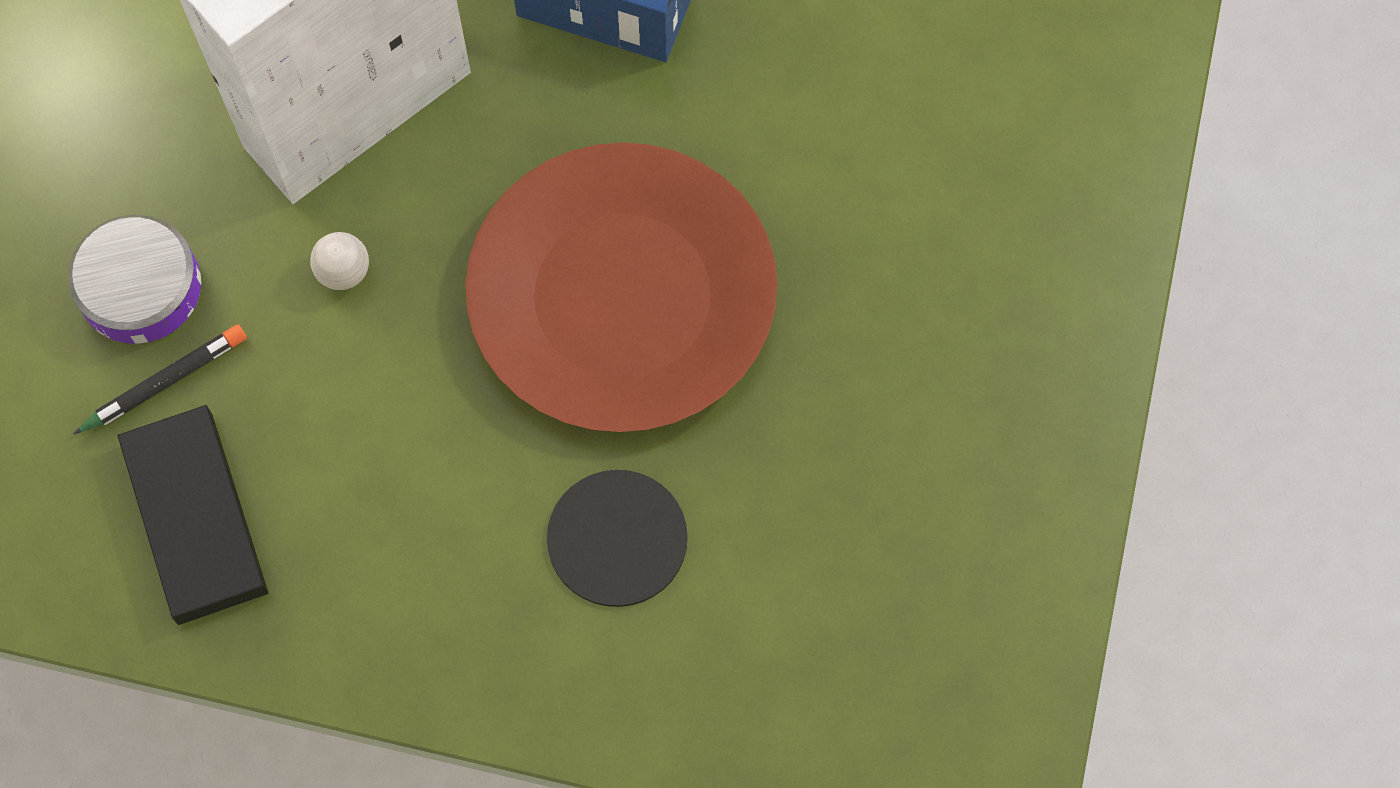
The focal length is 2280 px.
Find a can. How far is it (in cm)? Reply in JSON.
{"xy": [134, 279], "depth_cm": 154.4}
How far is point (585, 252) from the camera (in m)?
1.585
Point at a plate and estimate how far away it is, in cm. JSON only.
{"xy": [621, 287], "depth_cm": 157.6}
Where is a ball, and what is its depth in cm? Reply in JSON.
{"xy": [339, 261], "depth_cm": 154.5}
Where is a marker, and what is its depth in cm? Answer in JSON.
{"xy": [164, 378], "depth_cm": 154.5}
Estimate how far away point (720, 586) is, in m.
1.510
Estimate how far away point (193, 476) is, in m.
1.512
